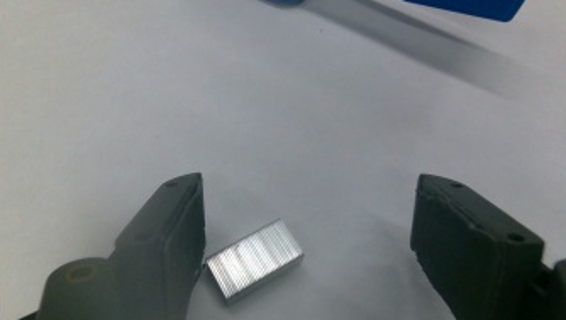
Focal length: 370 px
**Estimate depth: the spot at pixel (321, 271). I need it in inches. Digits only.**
4.1

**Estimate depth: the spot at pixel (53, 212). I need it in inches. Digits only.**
4.2

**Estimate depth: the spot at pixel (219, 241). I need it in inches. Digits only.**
4.2

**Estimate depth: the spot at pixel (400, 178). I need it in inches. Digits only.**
4.9

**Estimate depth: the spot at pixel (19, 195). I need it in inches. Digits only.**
4.3

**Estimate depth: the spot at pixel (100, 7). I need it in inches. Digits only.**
6.3

